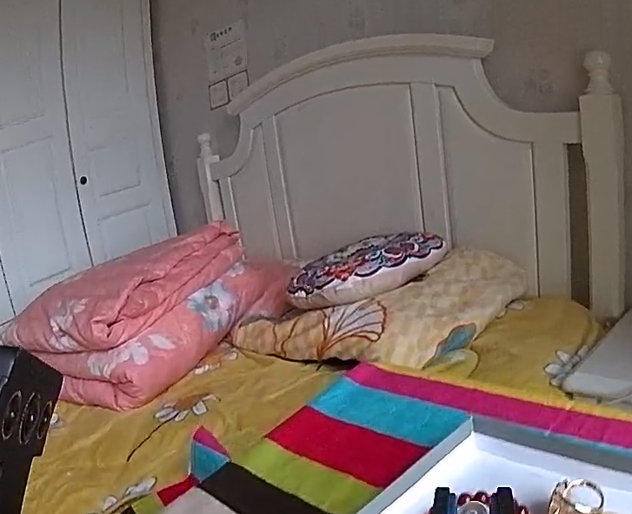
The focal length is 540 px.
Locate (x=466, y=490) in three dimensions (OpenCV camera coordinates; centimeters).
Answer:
(10.8, 17.3, 35.9)

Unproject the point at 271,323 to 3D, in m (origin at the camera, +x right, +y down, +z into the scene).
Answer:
(-0.103, 0.150, 1.230)

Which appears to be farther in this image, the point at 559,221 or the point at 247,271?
the point at 247,271

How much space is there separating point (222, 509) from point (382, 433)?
164 mm

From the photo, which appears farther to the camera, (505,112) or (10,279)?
(10,279)

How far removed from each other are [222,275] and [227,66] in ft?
3.175

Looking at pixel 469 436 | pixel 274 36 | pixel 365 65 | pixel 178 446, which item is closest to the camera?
pixel 469 436

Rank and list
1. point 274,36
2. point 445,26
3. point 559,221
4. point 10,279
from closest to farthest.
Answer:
1. point 559,221
2. point 445,26
3. point 274,36
4. point 10,279

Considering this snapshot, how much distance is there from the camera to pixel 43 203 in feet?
6.736

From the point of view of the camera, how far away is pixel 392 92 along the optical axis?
1.343m

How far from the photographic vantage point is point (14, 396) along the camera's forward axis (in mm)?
172

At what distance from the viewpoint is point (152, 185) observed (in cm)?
239.1

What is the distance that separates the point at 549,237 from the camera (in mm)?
1110

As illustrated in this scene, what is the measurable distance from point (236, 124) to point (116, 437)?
4.249 feet

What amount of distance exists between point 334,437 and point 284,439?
0.052 meters

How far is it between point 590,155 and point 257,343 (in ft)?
2.719

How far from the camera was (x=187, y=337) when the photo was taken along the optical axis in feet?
3.901

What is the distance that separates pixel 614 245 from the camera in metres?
0.989

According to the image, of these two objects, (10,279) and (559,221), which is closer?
(559,221)

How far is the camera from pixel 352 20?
1464mm

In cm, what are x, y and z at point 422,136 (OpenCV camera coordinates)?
(25.0, -30.7, 130.7)

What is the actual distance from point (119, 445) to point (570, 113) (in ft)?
3.658

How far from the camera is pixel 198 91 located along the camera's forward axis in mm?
2121
